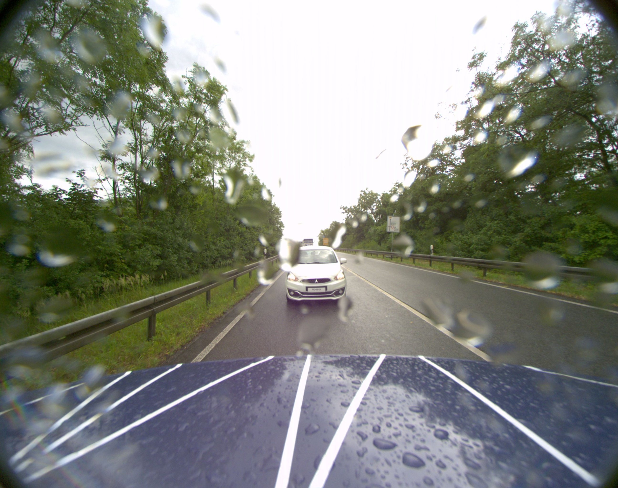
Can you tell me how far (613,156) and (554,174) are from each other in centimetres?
294

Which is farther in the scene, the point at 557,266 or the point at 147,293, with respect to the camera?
the point at 557,266

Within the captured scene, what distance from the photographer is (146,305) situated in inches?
256

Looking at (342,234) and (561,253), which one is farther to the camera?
(342,234)

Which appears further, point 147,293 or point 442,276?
point 442,276

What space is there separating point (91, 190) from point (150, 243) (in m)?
2.35

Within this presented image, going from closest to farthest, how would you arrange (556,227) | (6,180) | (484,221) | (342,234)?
(6,180) < (556,227) < (484,221) < (342,234)

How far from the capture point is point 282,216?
169 feet

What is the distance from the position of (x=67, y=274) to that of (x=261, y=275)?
260 inches

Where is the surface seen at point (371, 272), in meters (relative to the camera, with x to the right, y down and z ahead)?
(3.40, 1.46, 12.13)

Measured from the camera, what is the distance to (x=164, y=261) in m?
9.64

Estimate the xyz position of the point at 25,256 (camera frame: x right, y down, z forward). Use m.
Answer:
(-5.97, 0.22, 4.55)

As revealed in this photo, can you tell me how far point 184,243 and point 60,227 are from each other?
4297 millimetres

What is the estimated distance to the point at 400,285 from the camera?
8.31m

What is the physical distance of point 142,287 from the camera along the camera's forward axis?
7.19m

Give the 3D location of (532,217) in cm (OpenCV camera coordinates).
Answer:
(1059, -138, 1032)

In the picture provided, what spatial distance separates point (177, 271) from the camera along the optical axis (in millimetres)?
8687

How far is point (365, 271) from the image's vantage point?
12601 mm

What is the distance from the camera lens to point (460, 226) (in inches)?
665

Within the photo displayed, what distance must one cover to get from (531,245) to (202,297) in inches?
531

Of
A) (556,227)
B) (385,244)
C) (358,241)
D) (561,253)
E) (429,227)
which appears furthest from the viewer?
(358,241)

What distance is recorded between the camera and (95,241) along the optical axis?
6.43m

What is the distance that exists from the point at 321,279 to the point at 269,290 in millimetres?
3287
